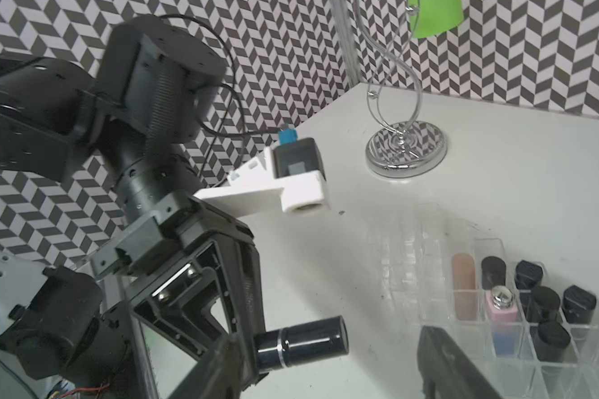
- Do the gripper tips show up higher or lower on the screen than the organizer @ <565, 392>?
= higher
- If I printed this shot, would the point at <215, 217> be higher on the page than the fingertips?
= yes
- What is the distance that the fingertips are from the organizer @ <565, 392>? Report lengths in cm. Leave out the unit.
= 28.3
